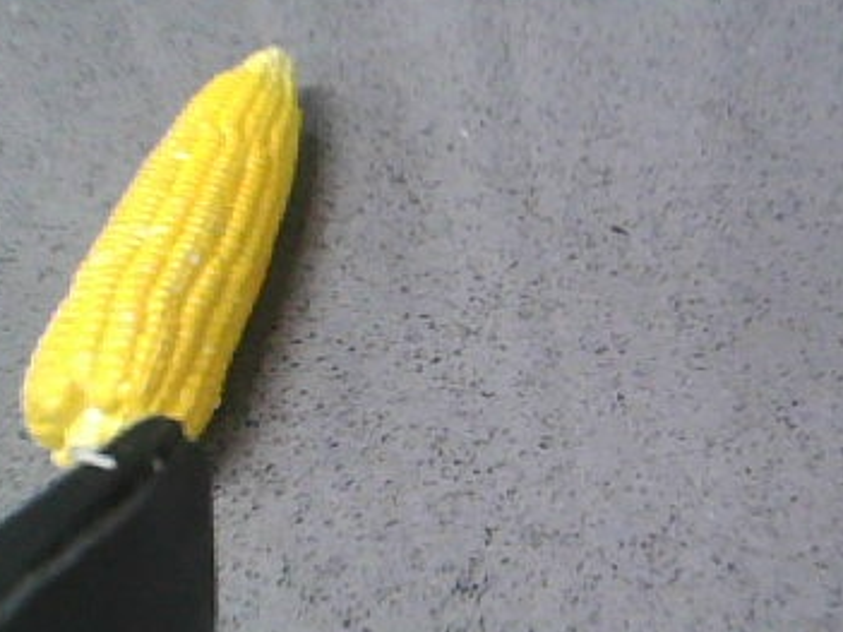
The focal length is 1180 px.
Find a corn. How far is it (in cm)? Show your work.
Location: (138, 342)
Opposite edges: (108, 223), (254, 302)
Apparent size = sqrt((254 - 108)^2 + (302 - 223)^2) = 166 px
True size: about 4.8 cm
Distance from the camera = focal length * true size / apparent size = 1180 * 4.8 / 166 = 34.1 cm
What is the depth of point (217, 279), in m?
0.349
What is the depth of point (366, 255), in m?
0.402
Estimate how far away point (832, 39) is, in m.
0.474
